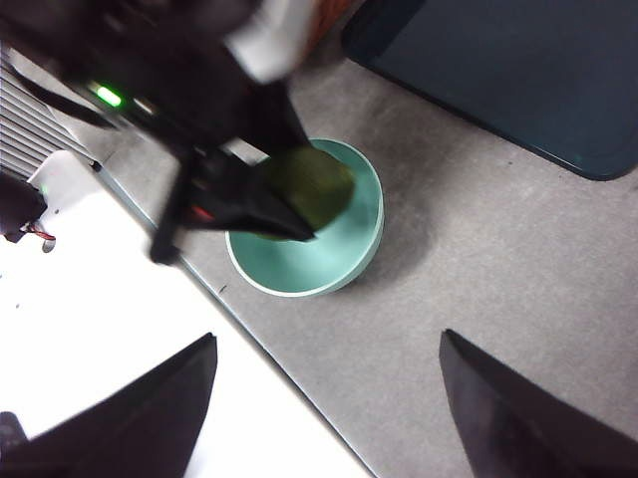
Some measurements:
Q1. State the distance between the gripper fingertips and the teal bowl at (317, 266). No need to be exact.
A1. Around 23 centimeters.

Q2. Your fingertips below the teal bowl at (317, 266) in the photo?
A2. Yes.

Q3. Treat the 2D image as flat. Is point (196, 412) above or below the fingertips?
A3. In the 2D image, point (196, 412) is below the fingertips.

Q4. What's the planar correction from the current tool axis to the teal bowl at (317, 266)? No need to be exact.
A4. Left: 1 centimeter and down: 8 centimeters.

